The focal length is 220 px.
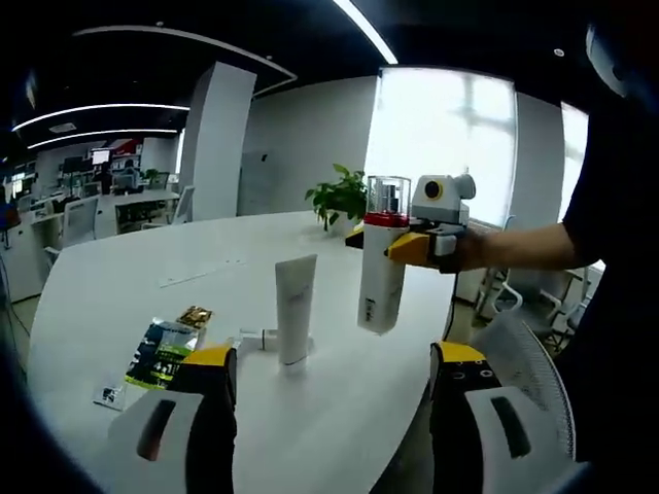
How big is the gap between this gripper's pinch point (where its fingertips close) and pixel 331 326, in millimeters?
311

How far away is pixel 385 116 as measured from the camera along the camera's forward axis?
2.278m

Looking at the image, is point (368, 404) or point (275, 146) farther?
point (275, 146)

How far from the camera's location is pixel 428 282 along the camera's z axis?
2.278 ft

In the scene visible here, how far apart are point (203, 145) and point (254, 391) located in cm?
297.3

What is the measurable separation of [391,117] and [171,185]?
4542 mm

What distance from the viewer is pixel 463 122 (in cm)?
180.8

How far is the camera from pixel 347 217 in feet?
3.436

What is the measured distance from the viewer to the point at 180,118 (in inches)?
159.42

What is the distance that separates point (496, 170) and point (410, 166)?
1.021 m

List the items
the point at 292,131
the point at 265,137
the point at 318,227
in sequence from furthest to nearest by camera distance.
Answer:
1. the point at 265,137
2. the point at 292,131
3. the point at 318,227

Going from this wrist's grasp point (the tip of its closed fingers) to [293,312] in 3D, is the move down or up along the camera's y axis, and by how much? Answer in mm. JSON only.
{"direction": "down", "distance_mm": 27}

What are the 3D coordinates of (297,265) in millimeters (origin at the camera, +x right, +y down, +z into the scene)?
(-40, 20, 235)

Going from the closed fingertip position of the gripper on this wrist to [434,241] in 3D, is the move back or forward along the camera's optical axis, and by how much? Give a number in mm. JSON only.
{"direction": "forward", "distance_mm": 84}

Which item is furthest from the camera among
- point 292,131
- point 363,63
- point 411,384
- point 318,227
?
point 292,131

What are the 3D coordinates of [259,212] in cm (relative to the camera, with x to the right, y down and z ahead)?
(-125.6, -58.7, 354.0)

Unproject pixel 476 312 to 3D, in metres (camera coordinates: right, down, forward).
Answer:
(1.504, 0.690, 1.870)

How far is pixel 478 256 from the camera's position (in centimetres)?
28.2

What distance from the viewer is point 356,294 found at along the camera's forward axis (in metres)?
0.559

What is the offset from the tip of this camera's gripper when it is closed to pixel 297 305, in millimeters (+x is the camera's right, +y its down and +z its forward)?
(-40, 18, 122)

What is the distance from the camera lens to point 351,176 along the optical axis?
1.118 m

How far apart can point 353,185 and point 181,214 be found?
5.299ft

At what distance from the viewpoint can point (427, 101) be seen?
6.415ft

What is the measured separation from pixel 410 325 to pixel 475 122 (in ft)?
7.997

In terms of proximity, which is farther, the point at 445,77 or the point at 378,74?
the point at 378,74

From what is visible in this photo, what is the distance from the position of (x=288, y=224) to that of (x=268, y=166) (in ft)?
8.336

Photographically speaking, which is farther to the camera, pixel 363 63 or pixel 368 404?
pixel 363 63
